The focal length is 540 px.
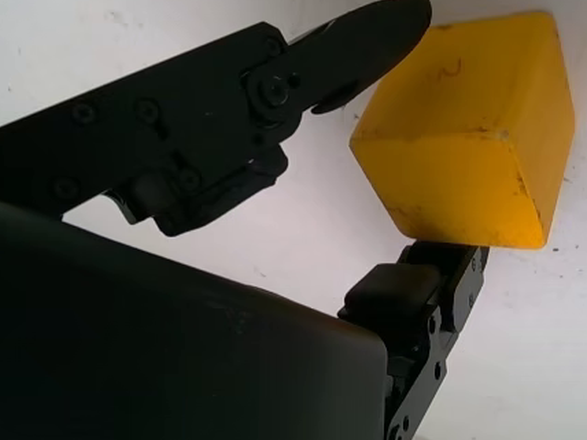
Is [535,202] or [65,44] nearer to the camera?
[535,202]

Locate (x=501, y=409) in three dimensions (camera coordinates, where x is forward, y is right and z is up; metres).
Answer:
(0.429, 0.169, -0.154)

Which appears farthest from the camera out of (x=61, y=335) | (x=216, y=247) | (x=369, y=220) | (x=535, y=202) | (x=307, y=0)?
(x=216, y=247)

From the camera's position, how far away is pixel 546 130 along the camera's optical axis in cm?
13.2

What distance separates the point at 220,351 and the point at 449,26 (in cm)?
12.9

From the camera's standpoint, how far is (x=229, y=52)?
3.50 inches

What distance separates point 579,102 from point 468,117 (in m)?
0.07

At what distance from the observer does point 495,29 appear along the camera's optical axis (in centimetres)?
14.4

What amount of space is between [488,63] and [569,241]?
125 millimetres

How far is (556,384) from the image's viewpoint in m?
0.34

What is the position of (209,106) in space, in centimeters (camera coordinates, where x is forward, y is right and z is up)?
(8.8, -1.3, 1.8)

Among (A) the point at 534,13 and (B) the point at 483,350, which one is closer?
(A) the point at 534,13

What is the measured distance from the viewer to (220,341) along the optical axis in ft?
0.23

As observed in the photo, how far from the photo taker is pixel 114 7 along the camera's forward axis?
24.7 centimetres

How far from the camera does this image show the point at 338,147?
0.830 ft

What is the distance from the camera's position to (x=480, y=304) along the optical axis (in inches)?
12.03

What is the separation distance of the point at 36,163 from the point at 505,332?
302 millimetres

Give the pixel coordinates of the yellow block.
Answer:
(479, 137)
